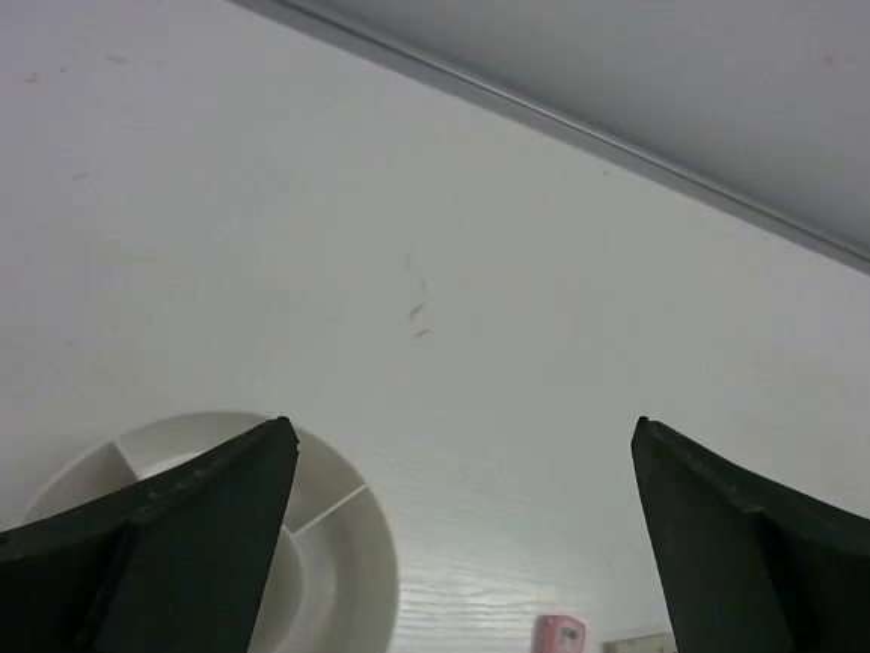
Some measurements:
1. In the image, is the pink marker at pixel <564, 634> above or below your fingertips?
Below
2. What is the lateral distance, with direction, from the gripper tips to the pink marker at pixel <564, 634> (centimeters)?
Right by 5.6 cm
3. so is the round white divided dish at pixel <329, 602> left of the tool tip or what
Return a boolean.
True
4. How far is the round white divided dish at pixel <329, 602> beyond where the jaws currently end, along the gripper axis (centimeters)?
2.8 cm
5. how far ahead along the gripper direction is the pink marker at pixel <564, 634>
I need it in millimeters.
28 mm
